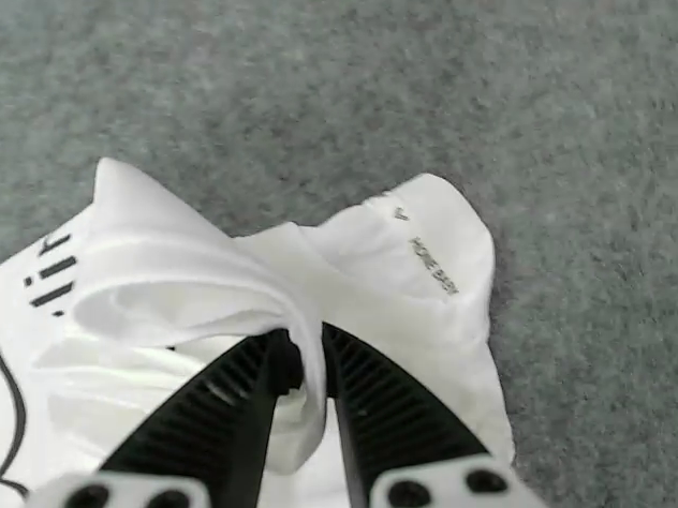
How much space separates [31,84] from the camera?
18.7 centimetres

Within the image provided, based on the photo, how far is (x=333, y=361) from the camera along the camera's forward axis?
0.113 m

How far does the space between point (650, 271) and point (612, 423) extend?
6.7cm

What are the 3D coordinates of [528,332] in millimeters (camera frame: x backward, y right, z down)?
(-206, 78, 33)

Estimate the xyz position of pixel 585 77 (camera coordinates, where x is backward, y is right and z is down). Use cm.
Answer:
(-22.1, 10.9, -7.8)

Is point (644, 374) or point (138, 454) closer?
point (138, 454)

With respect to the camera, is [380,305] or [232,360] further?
[380,305]

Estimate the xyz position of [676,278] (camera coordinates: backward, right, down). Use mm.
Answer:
(-217, 147, 11)

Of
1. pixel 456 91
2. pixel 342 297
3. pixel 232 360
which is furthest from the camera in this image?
pixel 456 91

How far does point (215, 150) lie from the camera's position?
195 millimetres

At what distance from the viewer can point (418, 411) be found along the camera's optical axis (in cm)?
9.3

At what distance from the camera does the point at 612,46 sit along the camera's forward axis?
0.224 m

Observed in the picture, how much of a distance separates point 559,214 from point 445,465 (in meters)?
0.163

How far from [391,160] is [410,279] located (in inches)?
2.14

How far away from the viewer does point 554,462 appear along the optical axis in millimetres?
203

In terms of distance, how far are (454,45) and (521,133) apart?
4.8cm

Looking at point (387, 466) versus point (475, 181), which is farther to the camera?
point (475, 181)

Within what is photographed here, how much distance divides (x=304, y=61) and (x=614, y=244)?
0.153m

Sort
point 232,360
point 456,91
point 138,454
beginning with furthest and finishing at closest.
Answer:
point 456,91 > point 232,360 > point 138,454

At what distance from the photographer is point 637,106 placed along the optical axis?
0.731 feet

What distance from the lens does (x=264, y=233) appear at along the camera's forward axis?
181 millimetres

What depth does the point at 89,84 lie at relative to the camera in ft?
0.624

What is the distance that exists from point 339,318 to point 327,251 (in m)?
0.025
